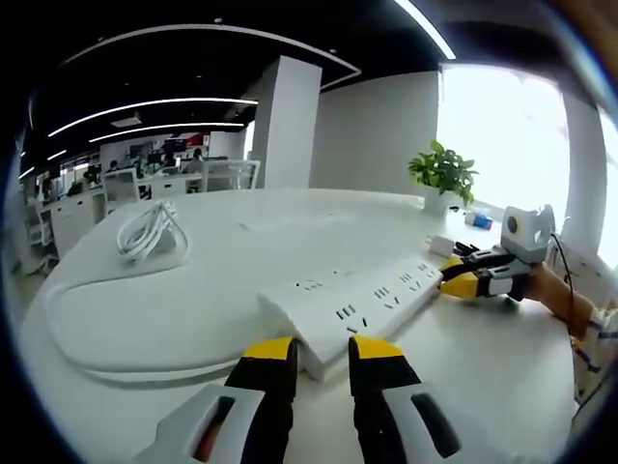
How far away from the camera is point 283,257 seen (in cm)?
28.3

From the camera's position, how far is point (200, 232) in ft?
1.11

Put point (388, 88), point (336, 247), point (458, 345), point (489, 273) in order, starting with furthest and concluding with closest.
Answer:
point (388, 88) → point (336, 247) → point (489, 273) → point (458, 345)

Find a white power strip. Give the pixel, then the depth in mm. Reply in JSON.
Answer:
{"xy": [352, 302], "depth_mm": 144}

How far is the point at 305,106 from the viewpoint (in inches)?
98.09

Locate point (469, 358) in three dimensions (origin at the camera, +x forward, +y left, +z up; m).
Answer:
(0.125, -0.138, -0.104)

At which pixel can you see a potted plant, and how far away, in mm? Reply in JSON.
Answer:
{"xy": [444, 174], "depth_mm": 756}

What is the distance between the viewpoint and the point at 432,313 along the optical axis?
18.8 centimetres

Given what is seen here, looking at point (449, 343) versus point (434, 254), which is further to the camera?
point (434, 254)

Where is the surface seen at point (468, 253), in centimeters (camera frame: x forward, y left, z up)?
(33.1, -30.5, -2.1)

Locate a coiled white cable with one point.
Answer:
(148,232)

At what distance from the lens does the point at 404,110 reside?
2122 mm

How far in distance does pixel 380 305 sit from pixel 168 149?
5.70 meters

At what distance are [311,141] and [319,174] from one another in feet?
2.81

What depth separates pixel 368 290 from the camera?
16.1 cm

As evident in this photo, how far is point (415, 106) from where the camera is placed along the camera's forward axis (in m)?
1.98

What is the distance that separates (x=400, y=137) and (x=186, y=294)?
2.83m

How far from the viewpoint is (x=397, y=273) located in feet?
0.64

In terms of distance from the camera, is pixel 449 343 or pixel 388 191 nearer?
pixel 449 343

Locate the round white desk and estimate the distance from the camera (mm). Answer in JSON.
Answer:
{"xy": [203, 309], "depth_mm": 162}

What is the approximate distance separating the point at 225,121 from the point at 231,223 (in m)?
5.50
